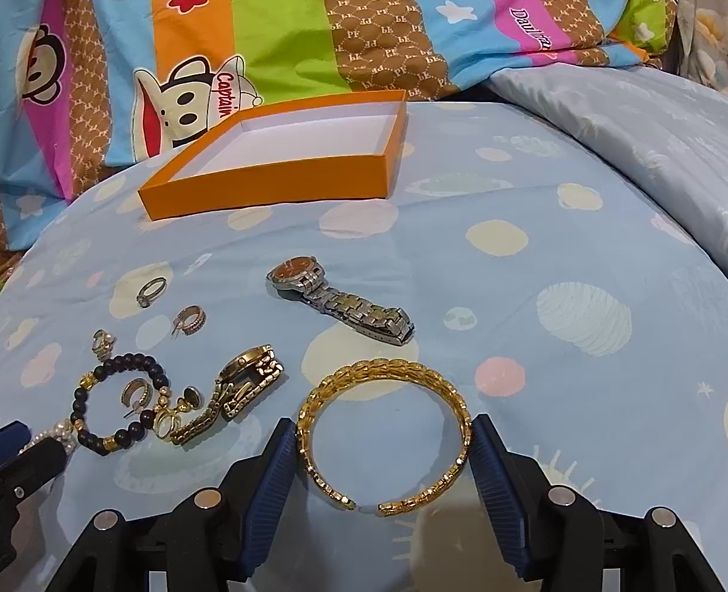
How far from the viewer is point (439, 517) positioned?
10.1cm

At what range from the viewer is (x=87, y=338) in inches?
7.50

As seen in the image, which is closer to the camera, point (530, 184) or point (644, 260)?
point (644, 260)

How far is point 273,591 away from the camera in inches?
3.48

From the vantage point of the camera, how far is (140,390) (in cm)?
15.5

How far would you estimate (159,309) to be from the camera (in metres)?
0.196

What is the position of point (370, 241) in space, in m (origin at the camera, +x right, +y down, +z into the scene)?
(0.003, -0.031, 0.210)

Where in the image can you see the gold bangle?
[383, 432]

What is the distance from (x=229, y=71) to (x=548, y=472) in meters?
0.612

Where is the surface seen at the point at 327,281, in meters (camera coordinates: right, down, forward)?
(-0.019, -0.008, 0.190)

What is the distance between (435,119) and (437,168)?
0.444ft

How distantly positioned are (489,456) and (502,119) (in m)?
0.383

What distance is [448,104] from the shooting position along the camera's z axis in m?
0.418

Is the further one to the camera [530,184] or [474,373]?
[530,184]

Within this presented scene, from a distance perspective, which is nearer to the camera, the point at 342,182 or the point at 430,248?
the point at 430,248

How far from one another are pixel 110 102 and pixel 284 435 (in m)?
0.673

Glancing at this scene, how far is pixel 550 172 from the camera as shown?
0.257 m

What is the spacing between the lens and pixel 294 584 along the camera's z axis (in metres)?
0.090
